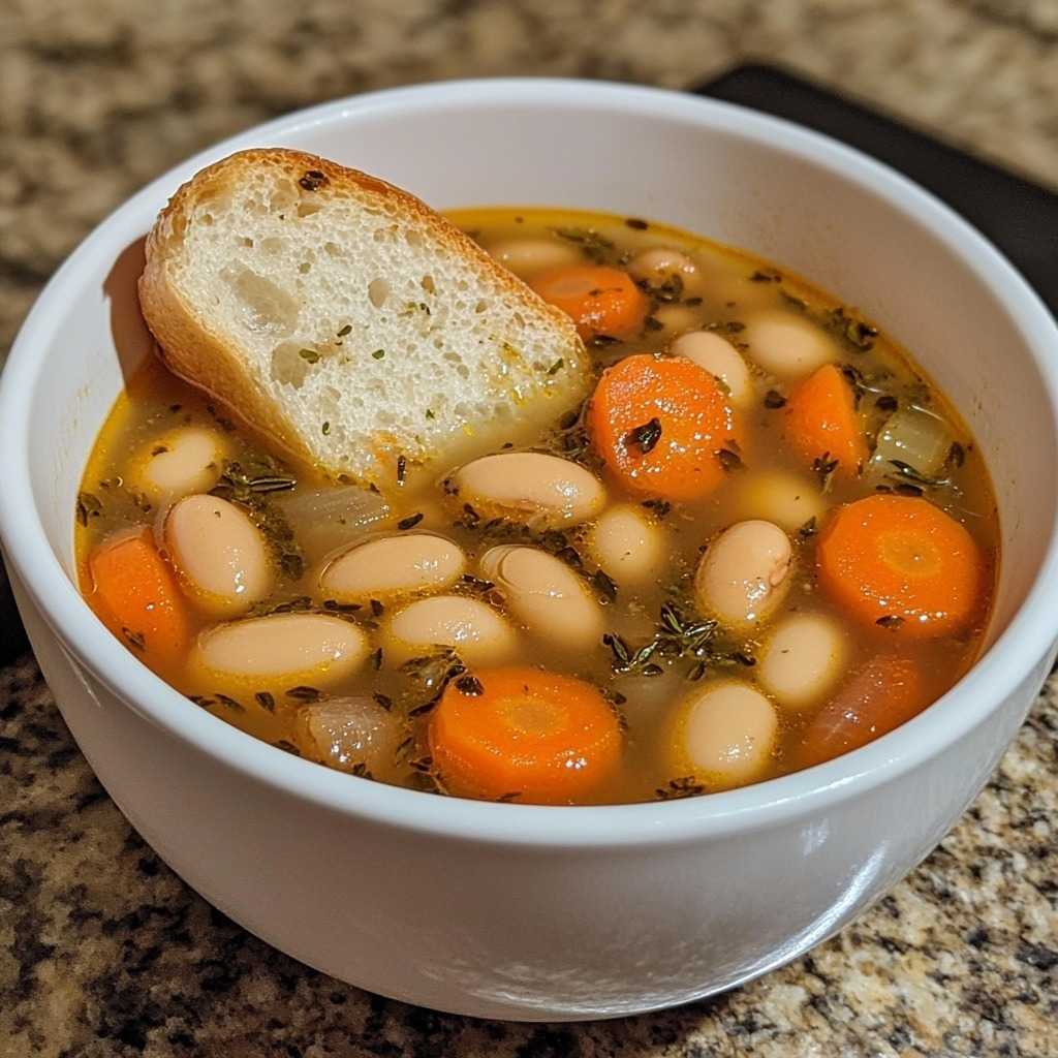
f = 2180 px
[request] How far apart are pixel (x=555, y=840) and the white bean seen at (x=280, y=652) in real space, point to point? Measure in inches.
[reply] 2.6 inches
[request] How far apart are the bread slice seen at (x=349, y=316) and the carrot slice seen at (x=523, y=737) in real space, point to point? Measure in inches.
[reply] 3.4 inches
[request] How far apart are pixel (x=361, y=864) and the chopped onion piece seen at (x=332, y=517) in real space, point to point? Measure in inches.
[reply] 3.2 inches
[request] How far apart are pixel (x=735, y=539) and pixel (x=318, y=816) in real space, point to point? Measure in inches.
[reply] 3.5 inches
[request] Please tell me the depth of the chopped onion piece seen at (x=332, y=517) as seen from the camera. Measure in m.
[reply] 0.324 metres
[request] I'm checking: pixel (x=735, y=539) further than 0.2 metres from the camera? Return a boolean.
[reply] true
